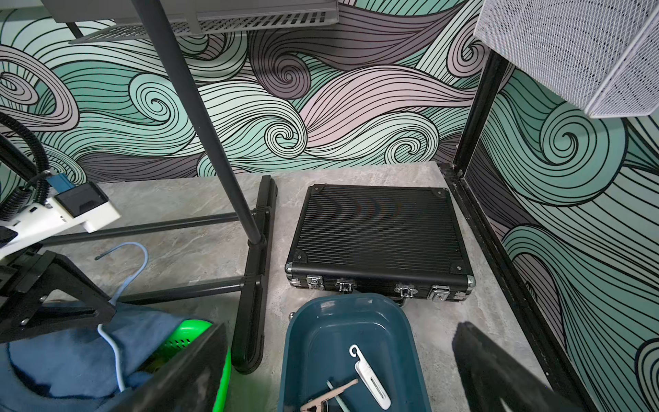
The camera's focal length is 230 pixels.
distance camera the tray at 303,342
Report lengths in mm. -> 341 millimeters
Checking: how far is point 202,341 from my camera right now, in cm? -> 9 centimeters
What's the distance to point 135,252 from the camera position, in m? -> 0.50 meters
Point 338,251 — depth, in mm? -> 393 millimeters
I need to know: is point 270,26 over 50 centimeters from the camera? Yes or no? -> no
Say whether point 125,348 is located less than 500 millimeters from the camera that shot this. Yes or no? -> yes
